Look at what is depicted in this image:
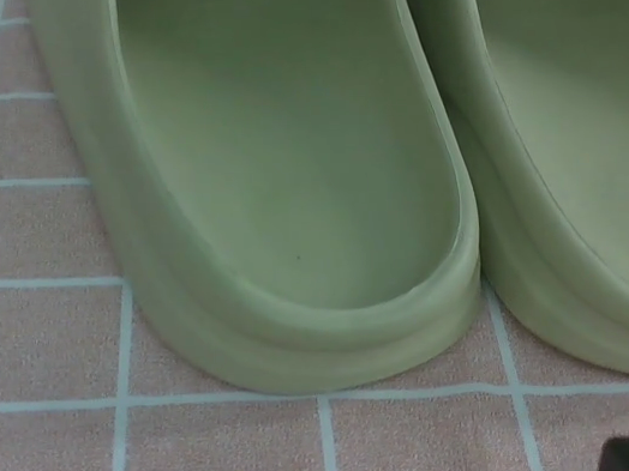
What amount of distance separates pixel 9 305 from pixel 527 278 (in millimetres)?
132

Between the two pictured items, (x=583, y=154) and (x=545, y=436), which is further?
(x=583, y=154)

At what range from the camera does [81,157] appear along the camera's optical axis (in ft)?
1.049

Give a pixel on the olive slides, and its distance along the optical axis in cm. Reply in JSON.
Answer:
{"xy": [432, 108], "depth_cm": 29.8}

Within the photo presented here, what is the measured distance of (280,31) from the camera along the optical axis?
1.154ft

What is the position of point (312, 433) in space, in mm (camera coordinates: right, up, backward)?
(0, -47, -255)

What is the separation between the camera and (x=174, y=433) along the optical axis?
9.93 inches

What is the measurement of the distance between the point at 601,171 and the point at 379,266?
80 mm

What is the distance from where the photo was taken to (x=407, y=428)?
0.258 meters

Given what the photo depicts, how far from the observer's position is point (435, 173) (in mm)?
290

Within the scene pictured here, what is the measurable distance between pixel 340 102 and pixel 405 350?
0.094m

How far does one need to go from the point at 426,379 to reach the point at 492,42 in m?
0.132

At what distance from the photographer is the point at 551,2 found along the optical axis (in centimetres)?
36.7

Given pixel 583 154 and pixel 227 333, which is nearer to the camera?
pixel 227 333

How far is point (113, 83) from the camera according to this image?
0.274m

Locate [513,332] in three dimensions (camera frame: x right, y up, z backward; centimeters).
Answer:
(5.1, -2.5, -28.2)

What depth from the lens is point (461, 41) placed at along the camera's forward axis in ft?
0.989
